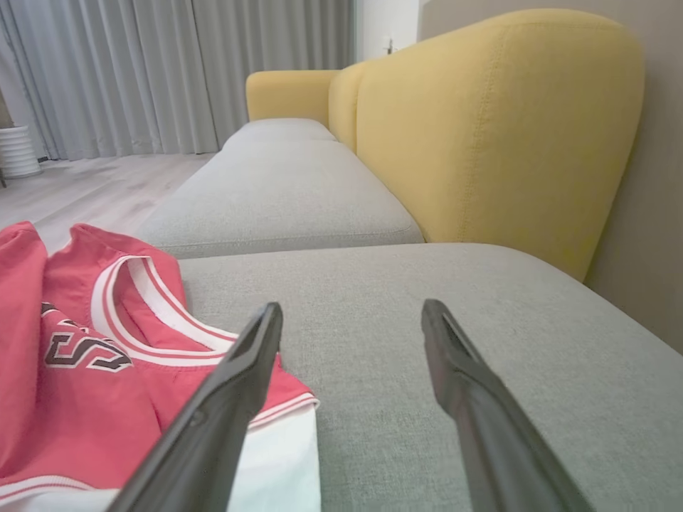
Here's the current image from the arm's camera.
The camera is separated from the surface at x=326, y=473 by 186 millimetres.
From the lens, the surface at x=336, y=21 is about 3315 millimetres away.
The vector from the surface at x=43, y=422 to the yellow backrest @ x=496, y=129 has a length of 613 millimetres.
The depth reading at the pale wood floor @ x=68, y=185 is 2500 millimetres.
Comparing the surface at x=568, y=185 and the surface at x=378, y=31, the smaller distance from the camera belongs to the surface at x=568, y=185.
